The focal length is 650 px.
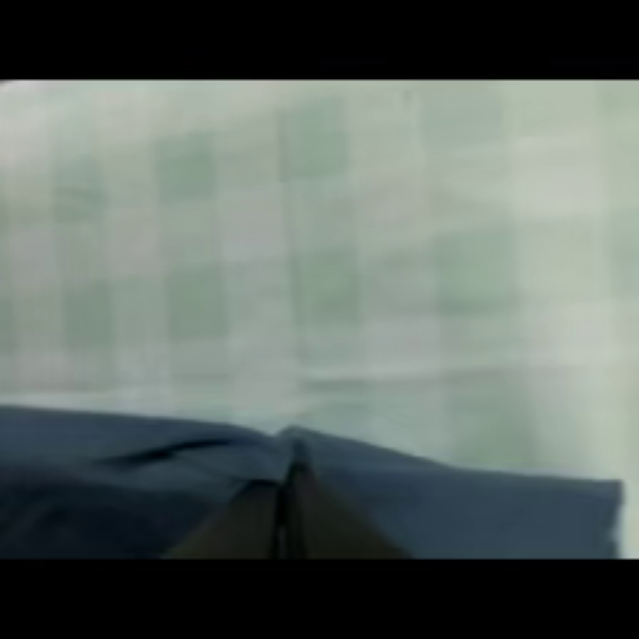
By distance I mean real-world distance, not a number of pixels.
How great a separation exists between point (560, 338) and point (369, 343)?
0.301 feet

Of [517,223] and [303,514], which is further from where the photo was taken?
[517,223]

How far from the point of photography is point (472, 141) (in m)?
0.321

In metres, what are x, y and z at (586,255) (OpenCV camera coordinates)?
(0.143, -0.046, 0.303)

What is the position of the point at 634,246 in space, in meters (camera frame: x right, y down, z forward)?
(0.161, -0.049, 0.296)

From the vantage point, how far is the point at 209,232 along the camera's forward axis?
14.87 inches

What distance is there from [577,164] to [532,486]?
152 millimetres

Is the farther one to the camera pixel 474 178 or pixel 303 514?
pixel 474 178

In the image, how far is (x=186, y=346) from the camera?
1.266 feet

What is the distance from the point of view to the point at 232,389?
0.375 meters

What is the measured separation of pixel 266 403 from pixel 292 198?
0.376ft

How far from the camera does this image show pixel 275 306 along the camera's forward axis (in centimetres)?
36.3

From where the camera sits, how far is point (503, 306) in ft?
1.040

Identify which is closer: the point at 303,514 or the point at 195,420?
the point at 303,514

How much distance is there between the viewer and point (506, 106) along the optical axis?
314 mm

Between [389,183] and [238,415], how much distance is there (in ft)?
0.496

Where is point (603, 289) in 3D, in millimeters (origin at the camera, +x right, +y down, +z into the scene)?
(149, -30, 300)

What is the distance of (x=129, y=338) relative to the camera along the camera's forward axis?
1.318 feet

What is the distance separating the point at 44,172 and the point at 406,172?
0.765 feet

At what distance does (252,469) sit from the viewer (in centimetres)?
36.1

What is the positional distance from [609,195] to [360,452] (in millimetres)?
170
